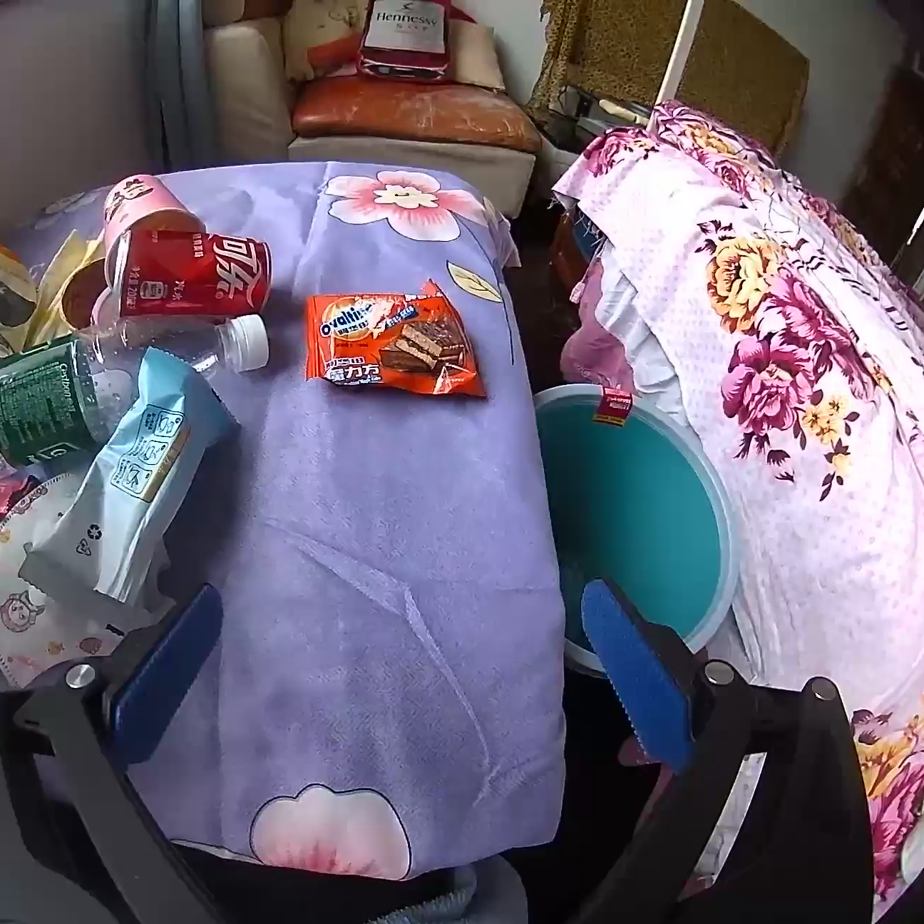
To back away from the teal bin at (726, 528), should the gripper move toward the left or right side of the image? Return JSON.
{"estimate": "left"}

Scanning the image left to right, which of the light blue wrapper at (145, 471) or the orange Ovaltine wrapper at (395, 346) would the arm reach last? Return JSON.
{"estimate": "the orange Ovaltine wrapper"}

Suppose the image were accidentally flipped horizontally. Would the orange Ovaltine wrapper at (395, 346) then show up to the right or left of the light blue wrapper at (145, 471)? Return JSON.
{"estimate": "left"}

